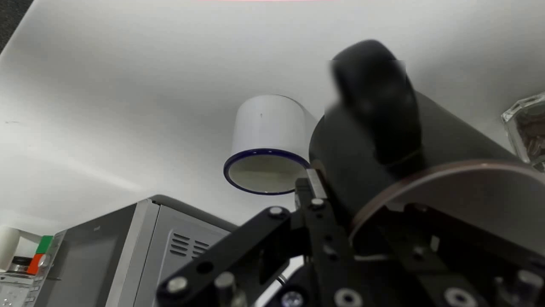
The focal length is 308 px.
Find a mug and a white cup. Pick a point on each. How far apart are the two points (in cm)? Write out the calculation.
Mug: at (451, 132), depth ≈ 13.3 cm
White cup: at (271, 124), depth ≈ 29.7 cm
Gap in the image plane ≈ 8.1 cm
Depth gap = 29.7 − 13.3 = 16.4 cm
Straight-line distance = √(gap in the image plane² + depth gap²) = √(8.1² + 16.4²) = 18.3 cm
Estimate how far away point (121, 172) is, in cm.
46.6
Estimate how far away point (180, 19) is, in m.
0.257
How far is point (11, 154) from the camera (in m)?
0.440
